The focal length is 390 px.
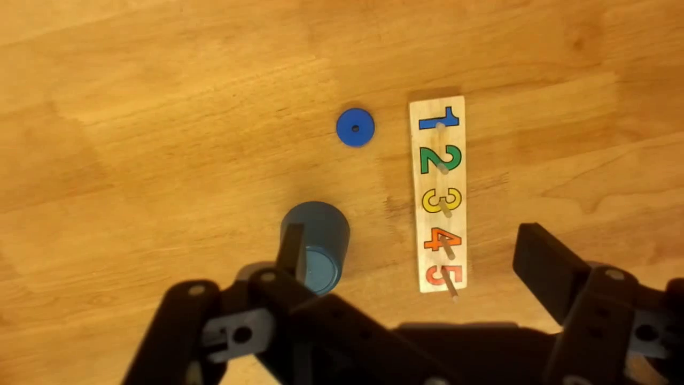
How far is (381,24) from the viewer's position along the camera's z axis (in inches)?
14.37

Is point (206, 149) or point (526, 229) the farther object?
point (206, 149)

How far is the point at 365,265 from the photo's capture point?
44.9 cm

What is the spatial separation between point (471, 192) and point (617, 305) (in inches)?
13.11

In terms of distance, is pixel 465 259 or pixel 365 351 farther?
pixel 465 259

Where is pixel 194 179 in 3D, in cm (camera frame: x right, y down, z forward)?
(-15.7, -1.6, 41.5)

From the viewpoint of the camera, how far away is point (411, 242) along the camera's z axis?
0.439 m

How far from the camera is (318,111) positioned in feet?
1.285

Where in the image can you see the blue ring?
[347, 128]

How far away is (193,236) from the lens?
1.435 ft

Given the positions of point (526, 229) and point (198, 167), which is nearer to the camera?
point (526, 229)

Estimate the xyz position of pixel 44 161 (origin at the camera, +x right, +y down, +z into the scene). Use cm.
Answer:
(-31.1, -3.4, 40.8)

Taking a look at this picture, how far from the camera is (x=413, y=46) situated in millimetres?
371

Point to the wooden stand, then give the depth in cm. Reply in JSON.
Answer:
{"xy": [437, 181], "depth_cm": 41.2}

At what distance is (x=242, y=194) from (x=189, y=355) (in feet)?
1.144

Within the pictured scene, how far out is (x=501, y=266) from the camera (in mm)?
447

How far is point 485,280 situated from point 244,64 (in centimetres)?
35.2

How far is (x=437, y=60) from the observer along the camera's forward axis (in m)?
0.375

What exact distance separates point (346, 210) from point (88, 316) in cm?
33.8
